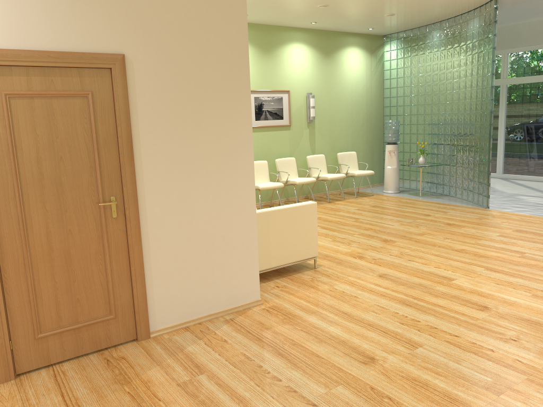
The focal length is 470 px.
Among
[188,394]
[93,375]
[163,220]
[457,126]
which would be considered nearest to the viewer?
[188,394]

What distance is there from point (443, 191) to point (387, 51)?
11.1ft

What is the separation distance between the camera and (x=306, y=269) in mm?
5143

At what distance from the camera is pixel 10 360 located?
3093 mm

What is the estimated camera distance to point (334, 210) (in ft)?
27.4

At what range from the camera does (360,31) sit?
9.77m

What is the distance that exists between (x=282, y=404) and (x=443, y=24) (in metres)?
8.37

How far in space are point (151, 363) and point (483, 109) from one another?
274 inches

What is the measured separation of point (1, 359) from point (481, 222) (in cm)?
627

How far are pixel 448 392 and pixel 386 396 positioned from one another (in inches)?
14.7

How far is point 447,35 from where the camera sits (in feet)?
29.2

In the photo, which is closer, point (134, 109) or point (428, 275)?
point (134, 109)

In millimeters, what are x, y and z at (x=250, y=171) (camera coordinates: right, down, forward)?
(-182, -273, 3995)

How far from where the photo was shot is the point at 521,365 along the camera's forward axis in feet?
9.99

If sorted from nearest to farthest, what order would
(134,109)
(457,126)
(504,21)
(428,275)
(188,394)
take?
1. (188,394)
2. (134,109)
3. (428,275)
4. (457,126)
5. (504,21)

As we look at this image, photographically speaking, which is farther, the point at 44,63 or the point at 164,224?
the point at 164,224

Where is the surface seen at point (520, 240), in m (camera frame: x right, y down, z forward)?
(3.13, 0.47, 5.92)

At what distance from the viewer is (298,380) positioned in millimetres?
2978

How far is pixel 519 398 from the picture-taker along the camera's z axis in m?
2.70

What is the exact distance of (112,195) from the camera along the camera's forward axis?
11.0 ft

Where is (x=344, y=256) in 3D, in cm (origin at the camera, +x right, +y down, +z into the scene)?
(87, 63, 555)

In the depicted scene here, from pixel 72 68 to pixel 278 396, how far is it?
2479 millimetres

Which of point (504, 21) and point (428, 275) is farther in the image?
point (504, 21)
